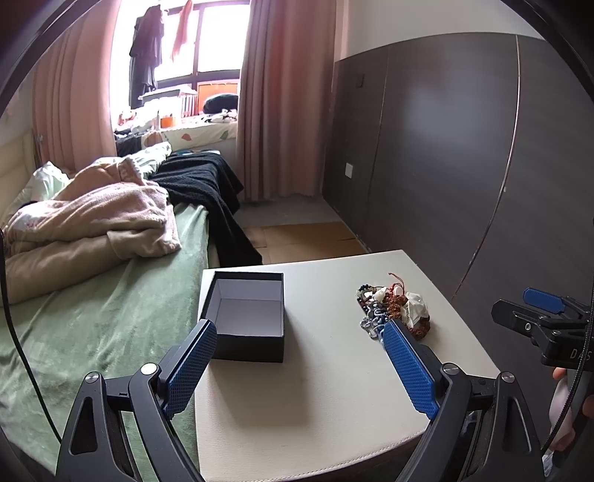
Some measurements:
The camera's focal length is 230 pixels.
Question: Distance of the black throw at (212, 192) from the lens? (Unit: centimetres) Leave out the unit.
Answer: 70.4

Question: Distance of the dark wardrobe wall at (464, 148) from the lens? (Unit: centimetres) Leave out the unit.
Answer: 53.0

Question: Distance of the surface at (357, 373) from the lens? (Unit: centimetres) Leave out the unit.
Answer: 25.3

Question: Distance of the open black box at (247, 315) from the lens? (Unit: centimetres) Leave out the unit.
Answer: 31.7

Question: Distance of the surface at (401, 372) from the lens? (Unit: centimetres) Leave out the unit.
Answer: 8.3

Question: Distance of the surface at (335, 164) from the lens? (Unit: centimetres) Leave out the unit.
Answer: 150.5

